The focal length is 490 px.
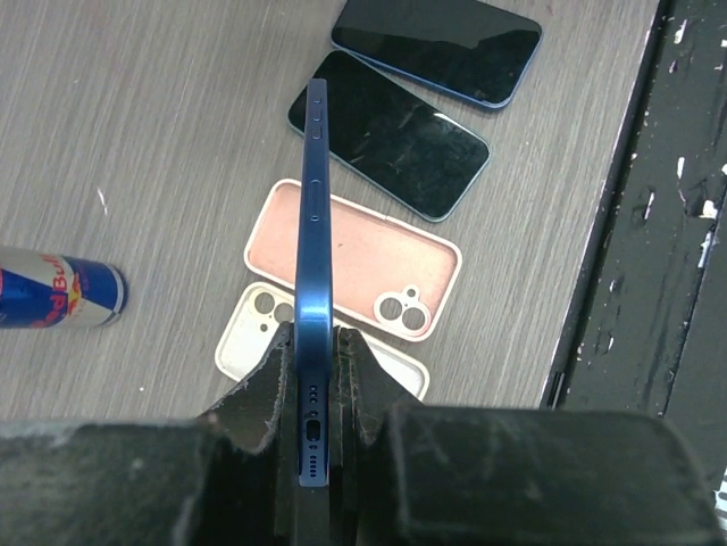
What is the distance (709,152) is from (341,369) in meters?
0.350

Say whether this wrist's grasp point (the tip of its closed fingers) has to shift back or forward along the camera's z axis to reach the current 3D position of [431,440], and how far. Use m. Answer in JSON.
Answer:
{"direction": "back", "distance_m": 0.113}

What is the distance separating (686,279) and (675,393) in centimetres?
7.5

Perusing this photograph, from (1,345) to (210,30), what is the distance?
0.323 m

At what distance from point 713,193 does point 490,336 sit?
174mm

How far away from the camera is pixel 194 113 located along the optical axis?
395 millimetres

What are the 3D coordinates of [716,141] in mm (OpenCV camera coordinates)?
(236, -88, 342)

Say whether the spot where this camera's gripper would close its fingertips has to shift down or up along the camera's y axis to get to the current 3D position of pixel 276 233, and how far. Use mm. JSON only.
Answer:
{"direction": "up", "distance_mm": 49}

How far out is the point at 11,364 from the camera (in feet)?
1.303

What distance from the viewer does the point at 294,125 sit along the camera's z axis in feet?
1.225

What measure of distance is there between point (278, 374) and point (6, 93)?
0.481 metres

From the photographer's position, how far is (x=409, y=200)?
359 mm

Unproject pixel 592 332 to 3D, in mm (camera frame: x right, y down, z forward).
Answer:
(154, 40, 342)

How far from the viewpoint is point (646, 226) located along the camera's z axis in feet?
1.127

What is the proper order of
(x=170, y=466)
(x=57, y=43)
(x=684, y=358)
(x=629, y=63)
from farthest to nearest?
(x=57, y=43) → (x=629, y=63) → (x=684, y=358) → (x=170, y=466)

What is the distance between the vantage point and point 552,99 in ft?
1.179

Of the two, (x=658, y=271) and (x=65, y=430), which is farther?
(x=658, y=271)

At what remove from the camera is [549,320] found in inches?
13.65

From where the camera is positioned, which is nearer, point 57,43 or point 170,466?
point 170,466

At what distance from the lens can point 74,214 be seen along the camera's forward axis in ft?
1.317

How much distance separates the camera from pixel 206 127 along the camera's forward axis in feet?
1.288

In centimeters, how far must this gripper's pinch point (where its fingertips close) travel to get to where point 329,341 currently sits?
4.9

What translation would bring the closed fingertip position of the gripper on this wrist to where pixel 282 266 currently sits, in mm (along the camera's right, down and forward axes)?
(-49, -24, 222)

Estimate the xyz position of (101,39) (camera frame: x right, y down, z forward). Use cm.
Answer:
(-23.0, -20.5, 41.3)

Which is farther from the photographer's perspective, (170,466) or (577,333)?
(577,333)

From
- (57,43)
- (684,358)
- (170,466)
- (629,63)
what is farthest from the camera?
(57,43)

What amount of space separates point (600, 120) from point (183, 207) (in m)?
0.318
